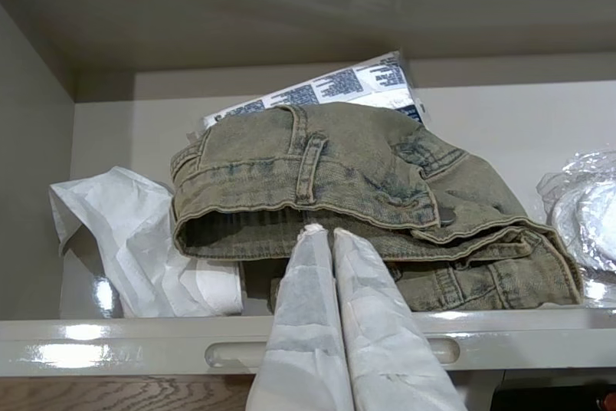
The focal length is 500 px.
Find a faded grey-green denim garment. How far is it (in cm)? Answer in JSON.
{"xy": [340, 165], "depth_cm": 32.9}
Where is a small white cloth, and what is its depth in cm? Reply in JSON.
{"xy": [170, 284], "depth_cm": 40.0}
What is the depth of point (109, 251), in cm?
39.0
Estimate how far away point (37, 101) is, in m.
0.444
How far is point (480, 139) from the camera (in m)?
0.489
